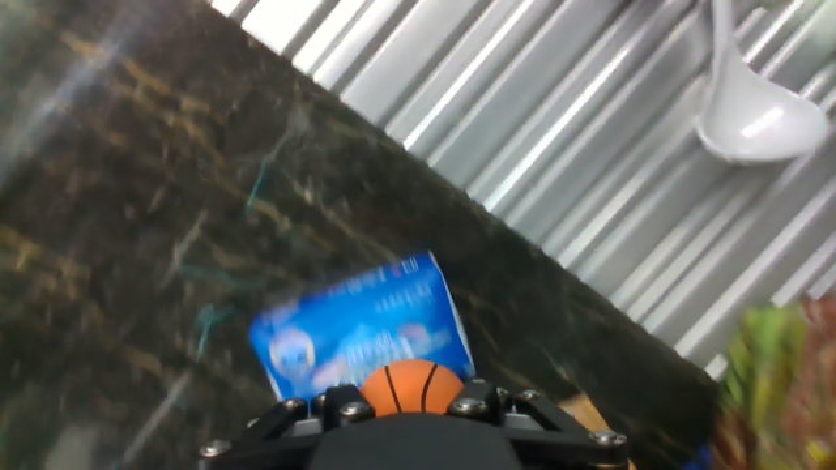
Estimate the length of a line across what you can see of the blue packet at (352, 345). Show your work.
Physical size ≈ 13.7 cm
Endpoints: (266, 373), (457, 312)
Apparent size = √((457 − 266)² + (373 − 312)²) = 201 px
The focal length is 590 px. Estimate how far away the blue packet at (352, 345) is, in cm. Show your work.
Depth = focal length × physical size / apparent size = 590 × 13.7 / 201 = 40.2 cm
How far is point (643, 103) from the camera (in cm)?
44.9
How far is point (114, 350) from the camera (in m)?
0.428
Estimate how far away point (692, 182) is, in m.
0.470
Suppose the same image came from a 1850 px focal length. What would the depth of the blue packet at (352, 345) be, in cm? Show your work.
Depth = focal length × physical size / apparent size = 1850 × 13.7 / 201 = 126.1 cm
